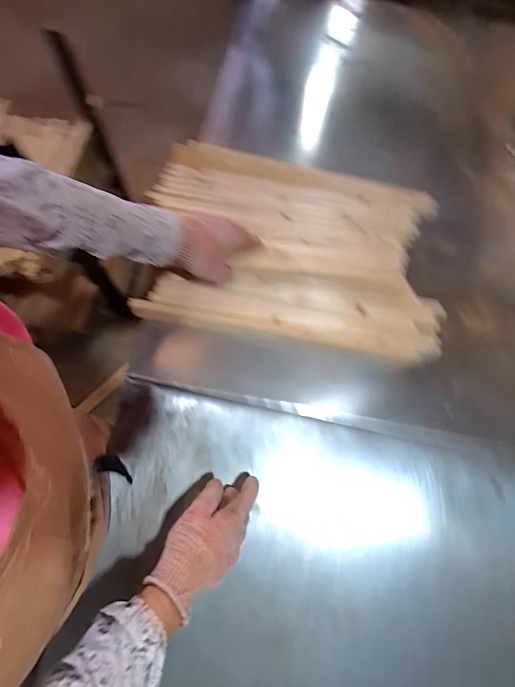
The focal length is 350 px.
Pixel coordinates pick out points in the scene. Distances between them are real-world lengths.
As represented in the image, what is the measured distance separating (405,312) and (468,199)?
1.992 ft

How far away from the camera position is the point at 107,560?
1.659ft

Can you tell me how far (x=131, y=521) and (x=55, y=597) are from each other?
327 millimetres

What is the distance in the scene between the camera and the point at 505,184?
917 millimetres

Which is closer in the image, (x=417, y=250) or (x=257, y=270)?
(x=257, y=270)

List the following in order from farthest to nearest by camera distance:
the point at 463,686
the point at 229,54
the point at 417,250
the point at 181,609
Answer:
the point at 229,54
the point at 417,250
the point at 463,686
the point at 181,609

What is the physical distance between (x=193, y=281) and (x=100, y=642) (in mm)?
485

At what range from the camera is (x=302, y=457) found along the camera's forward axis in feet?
1.851

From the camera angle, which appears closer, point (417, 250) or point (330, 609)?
point (330, 609)

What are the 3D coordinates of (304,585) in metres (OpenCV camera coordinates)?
(0.070, 0.354, 0.519)

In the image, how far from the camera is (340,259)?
2.091 ft

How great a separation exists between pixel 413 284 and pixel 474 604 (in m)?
0.511

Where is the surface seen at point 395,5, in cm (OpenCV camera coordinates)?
(30.7, -75.4, 79.2)

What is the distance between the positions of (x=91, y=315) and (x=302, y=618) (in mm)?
1074

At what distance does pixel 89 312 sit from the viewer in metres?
1.217

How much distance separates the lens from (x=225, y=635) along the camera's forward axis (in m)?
0.493

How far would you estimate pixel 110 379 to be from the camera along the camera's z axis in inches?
49.95

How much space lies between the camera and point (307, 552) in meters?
0.528

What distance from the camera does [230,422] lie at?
0.579 m

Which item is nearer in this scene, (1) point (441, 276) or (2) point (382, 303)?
(2) point (382, 303)

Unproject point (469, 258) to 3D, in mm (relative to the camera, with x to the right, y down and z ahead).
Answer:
(417, -166, 698)

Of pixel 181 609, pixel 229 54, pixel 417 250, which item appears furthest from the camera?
pixel 229 54

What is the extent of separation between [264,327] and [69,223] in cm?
31.3
